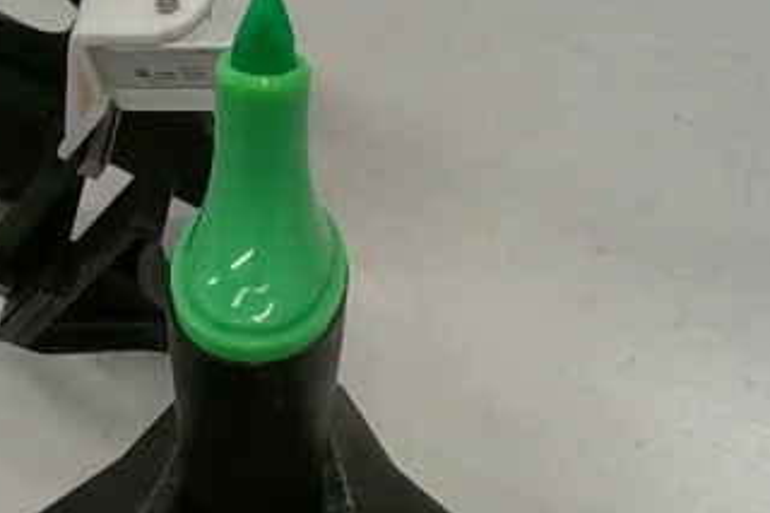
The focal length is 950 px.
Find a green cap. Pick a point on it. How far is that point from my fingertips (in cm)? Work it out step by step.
Where the fingertips would meet: pixel (268, 403), depth ≈ 14.9 cm
Green cap: pixel (256, 278), depth ≈ 8.5 cm
Ahead = object depth - fingertip depth = 8.5 - 14.9 = -6.4 cm
Right of the fingertips ≈ 0.2 cm
Down from the fingertips ≈ -1.8 cm
Total distance = sqrt(ahead^2 + right^2 + down^2) = sqrt((-6.4)^2 + 0.2^2 + (-1.8)^2) = 6.7 cm
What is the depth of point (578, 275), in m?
0.352
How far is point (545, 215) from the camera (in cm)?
36.9
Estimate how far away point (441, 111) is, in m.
0.409
